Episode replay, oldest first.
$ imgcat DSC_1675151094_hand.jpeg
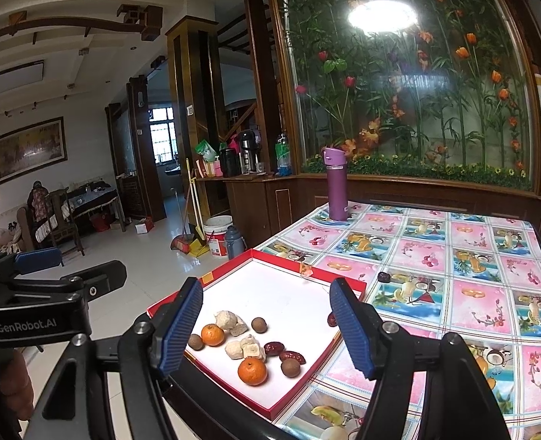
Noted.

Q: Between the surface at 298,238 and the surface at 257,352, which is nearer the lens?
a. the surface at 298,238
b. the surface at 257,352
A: b
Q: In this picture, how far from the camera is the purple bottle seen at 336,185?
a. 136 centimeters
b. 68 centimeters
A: b
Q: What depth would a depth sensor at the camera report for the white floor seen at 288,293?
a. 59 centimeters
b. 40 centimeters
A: b
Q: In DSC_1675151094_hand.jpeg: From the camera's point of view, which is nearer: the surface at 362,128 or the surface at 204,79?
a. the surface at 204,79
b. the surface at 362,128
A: b
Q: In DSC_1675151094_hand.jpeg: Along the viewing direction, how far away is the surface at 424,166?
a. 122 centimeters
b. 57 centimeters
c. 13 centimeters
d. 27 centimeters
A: a
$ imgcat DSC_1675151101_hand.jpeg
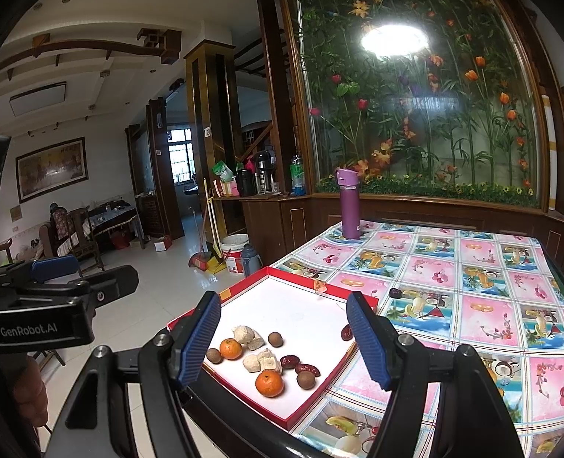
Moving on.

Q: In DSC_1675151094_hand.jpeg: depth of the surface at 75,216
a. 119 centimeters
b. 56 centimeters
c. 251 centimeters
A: c
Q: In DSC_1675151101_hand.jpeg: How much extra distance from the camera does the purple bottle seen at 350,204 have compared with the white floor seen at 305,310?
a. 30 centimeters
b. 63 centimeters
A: a
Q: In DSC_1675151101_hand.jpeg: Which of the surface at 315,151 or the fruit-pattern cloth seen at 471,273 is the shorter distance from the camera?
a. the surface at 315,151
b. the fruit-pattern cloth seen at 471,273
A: b
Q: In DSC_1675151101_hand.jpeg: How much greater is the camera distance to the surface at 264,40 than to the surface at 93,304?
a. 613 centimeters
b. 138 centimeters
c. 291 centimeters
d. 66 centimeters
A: b
